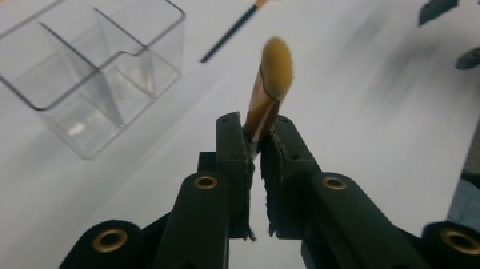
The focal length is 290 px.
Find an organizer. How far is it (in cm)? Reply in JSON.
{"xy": [86, 60], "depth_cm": 18.5}
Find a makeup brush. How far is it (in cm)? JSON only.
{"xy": [256, 127], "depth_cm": 8.9}
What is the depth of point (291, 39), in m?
0.35
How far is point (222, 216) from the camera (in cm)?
6.2
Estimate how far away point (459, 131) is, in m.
0.34
